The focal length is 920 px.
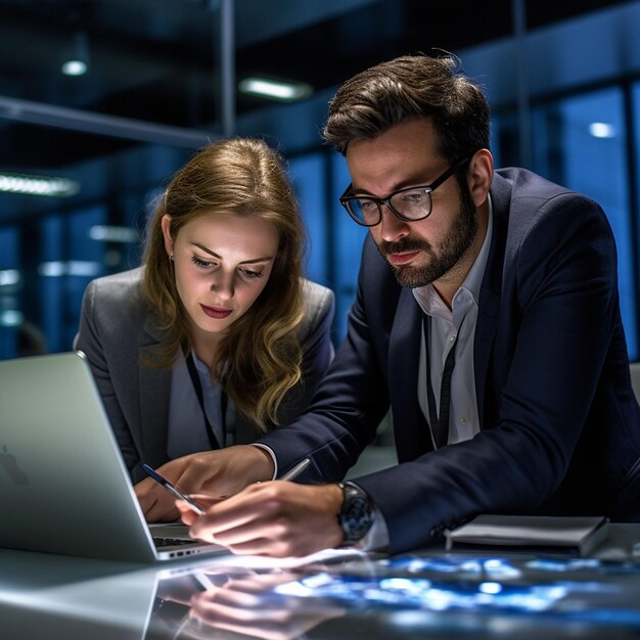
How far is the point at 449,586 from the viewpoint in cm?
96

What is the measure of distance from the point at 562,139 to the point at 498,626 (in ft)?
17.7

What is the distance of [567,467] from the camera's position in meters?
1.56

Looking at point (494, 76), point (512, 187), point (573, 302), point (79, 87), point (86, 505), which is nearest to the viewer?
point (86, 505)

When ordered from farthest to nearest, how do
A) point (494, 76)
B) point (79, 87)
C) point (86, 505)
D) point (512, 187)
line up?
point (494, 76) > point (79, 87) > point (512, 187) > point (86, 505)

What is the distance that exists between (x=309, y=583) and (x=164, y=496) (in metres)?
0.53

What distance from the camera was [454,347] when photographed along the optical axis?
178 cm

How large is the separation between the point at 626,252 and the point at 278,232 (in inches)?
155

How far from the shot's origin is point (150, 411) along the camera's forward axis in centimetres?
202

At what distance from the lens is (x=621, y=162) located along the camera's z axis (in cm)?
549

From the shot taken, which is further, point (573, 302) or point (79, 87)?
point (79, 87)

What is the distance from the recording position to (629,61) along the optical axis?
18.1ft

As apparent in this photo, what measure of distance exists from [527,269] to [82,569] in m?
0.87

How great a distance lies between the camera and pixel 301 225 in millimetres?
2123

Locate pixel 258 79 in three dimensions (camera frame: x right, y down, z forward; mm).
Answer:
(-391, -1521, 5797)

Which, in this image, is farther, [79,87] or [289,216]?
[79,87]

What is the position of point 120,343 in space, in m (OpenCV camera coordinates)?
(-0.45, 0.05, 2.05)

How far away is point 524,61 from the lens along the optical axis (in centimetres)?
580

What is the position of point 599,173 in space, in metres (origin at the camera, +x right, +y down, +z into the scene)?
(1.70, -0.89, 5.57)

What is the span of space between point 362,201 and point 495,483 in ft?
1.95

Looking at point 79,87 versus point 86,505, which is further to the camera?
point 79,87

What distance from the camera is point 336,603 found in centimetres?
90

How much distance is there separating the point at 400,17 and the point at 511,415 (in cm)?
486
